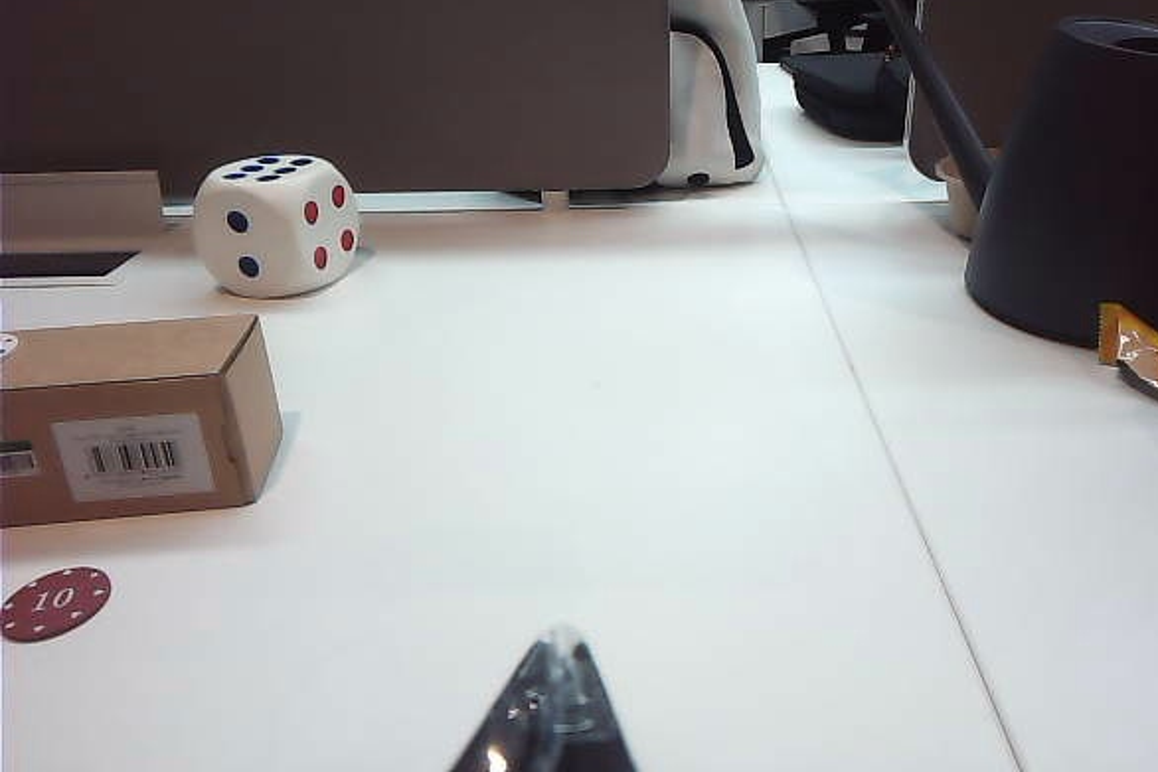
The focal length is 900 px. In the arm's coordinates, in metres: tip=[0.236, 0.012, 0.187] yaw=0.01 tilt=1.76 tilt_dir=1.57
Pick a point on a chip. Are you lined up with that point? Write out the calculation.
Chip: pixel (54, 605)
Going straight down, the gripper lands: below the picture
Error right in the picture: about -0.229 m
Error up in the picture: about 0.203 m
Picture right, in the arm's axes = (cos(yaw), sin(yaw)) = (cos(0.01), sin(0.01)) = (1.000, 0.010)
Picture up, in the arm's axes = (-sin(yaw), cos(yaw)) = (-0.010, 1.000)
Move = error right * picture right + error up * picture up = -0.229 * (1.000, 0.010) + 0.203 * (-0.010, 1.000) = (-0.231, 0.201) m
New position = tip + move = (0.236, 0.012) + (-0.231, 0.201) = (0.005, 0.213) m
Length of the move = sqrt((-0.231)^2 + 0.201^2) = 0.306 m
Lined up (within 0.02 m)? 0.306 >= 0.02, so no
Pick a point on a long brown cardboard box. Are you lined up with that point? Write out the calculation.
Long brown cardboard box: pixel (131, 409)
Going straight down, the gripper lands: below the picture
Error right in the picture: about -0.216 m
Error up in the picture: about 0.261 m
Picture right, in the arm's axes = (cos(yaw), sin(yaw)) = (cos(0.01), sin(0.01)) = (1.000, 0.010)
Picture up, in the arm's axes = (-sin(yaw), cos(yaw)) = (-0.010, 1.000)
Move = error right * picture right + error up * picture up = -0.216 * (1.000, 0.010) + 0.261 * (-0.010, 1.000) = (-0.219, 0.259) m
New position = tip + move = (0.236, 0.012) + (-0.219, 0.259) = (0.017, 0.271) m
Length of the move = sqrt((-0.219)^2 + 0.259^2) = 0.339 m
Lined up (within 0.02 m)? 0.339 >= 0.02, so no
